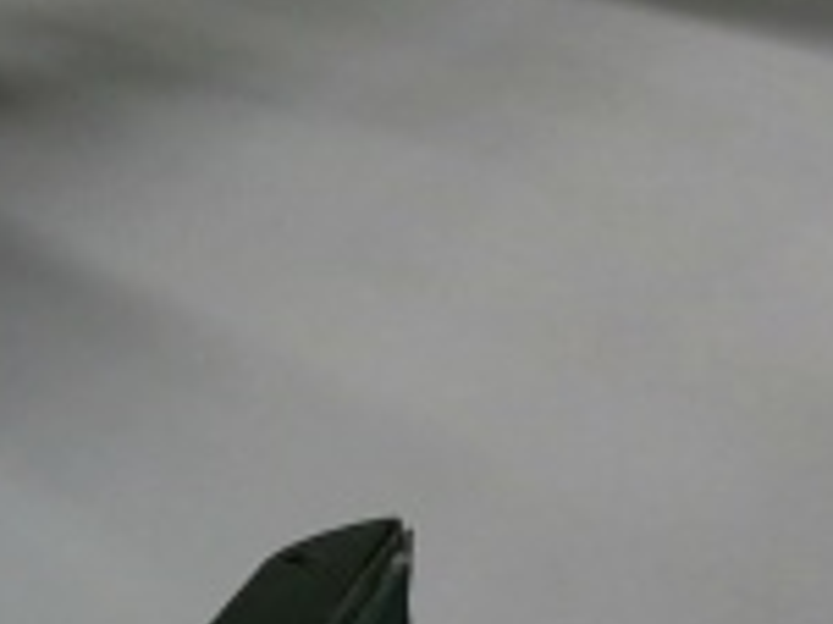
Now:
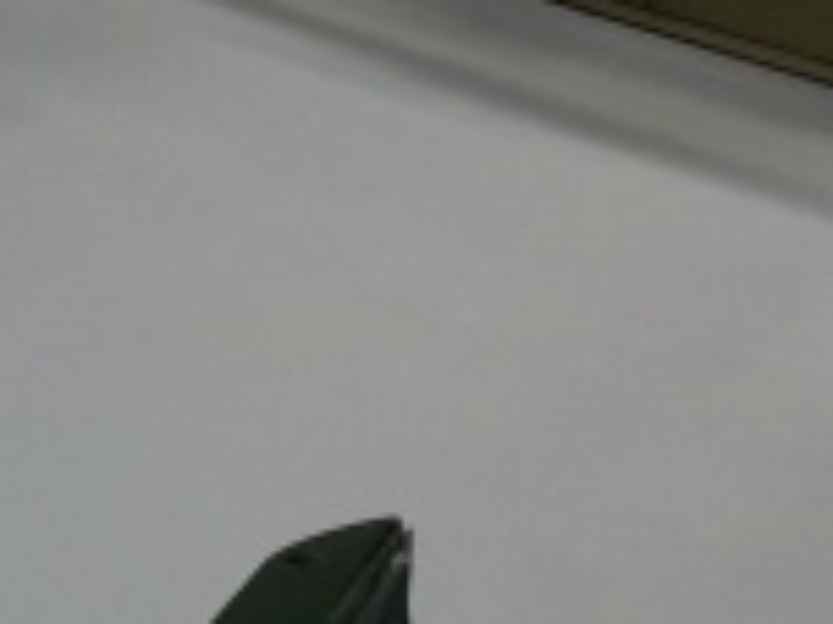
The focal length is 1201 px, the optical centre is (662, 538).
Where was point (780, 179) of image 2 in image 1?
[817, 71]
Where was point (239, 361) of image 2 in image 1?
[281, 255]
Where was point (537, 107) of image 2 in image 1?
[571, 12]
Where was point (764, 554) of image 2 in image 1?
[811, 418]
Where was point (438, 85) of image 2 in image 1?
out of view
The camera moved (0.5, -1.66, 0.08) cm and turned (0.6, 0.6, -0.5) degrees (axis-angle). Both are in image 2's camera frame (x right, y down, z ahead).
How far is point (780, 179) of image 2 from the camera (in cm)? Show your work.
Match in image 1: (817, 71)
Lens distortion: small
Without the rotation = (817, 71) rotated by (-0.6, -0.6, 0.5) degrees = (808, 87)
Disparity in y = 87 - 179 = -92 px
Pixels from centre = 87 - 538 = -451 px
Depth = (focal length × move down - pixels from centre × move ahead) / disparity = (1201 × (-1.66) - (-451) × 0.08) / (-92) = (-1993.66 - (-36.08)) / (-92) = -1957.58 / (-92) = 21.3 cm
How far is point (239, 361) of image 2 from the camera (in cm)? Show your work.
Match in image 1: (281, 255)
Lens distortion: small
Without the rotation = (281, 255) rotated by (-0.6, -0.6, 0.5) degrees = (270, 264)
Disparity in y = 264 - 361 = -97 px
Pixels from centre = 264 - 538 = -274 px
Depth = (focal length × move down - pixels from centre × move ahead) / disparity = (1201 × (-1.66) - (-274) × 0.08) / (-97) = (-1993.66 - (-21.92)) / (-97) = -1971.74 / (-97) = 20.3 cm
